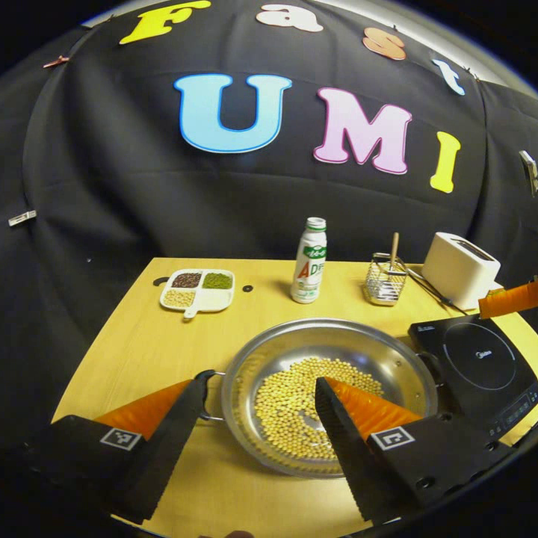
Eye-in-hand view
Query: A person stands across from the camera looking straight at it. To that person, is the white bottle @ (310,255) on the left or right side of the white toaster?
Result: Right.
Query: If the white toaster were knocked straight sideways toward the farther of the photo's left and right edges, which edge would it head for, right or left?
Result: Left.
